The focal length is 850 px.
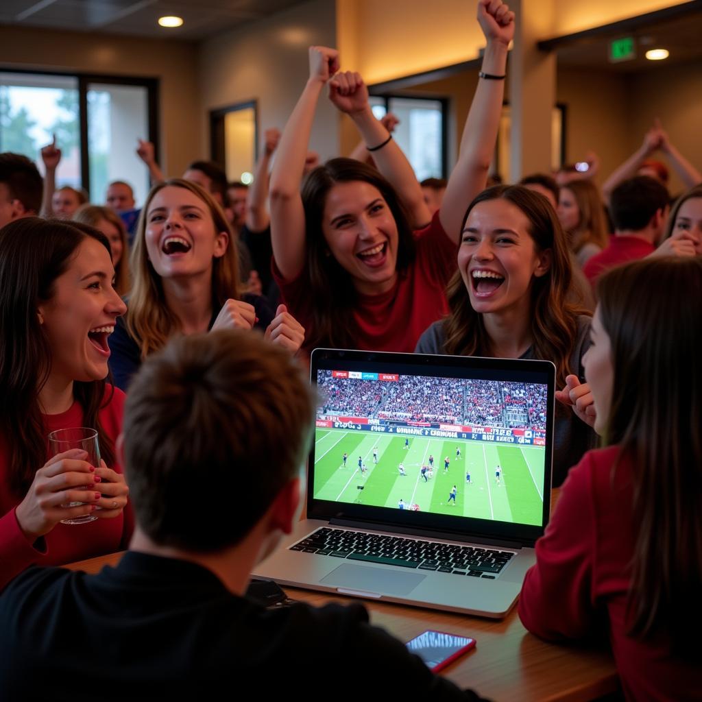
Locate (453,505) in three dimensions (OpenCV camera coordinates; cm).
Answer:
(20, 30, 163)

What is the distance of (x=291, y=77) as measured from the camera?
7.71 m

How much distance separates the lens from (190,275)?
2.97 metres

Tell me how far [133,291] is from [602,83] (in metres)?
7.56

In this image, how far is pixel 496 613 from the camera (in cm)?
133

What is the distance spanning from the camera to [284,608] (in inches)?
35.6

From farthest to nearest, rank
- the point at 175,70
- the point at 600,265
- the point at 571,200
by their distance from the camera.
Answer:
the point at 175,70 → the point at 571,200 → the point at 600,265

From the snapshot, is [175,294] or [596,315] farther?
[175,294]

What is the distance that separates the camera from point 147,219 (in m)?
3.06

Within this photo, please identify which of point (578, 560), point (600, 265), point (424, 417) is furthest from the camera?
point (600, 265)

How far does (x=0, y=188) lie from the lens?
3.49 m

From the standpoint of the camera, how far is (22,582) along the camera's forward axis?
1.01 metres

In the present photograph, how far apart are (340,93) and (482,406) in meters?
1.72

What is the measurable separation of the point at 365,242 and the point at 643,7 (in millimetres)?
3349

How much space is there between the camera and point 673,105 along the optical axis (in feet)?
29.2

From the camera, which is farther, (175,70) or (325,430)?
(175,70)

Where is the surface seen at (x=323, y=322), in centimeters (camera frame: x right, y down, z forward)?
(-9, -9, 281)

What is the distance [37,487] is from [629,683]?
97cm

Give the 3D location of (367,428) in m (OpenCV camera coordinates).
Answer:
(0.03, 0.16, 1.74)

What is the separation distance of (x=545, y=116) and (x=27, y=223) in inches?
178

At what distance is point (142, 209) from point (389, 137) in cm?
94

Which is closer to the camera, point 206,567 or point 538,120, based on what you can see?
point 206,567

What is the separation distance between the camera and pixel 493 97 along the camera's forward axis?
2703 mm
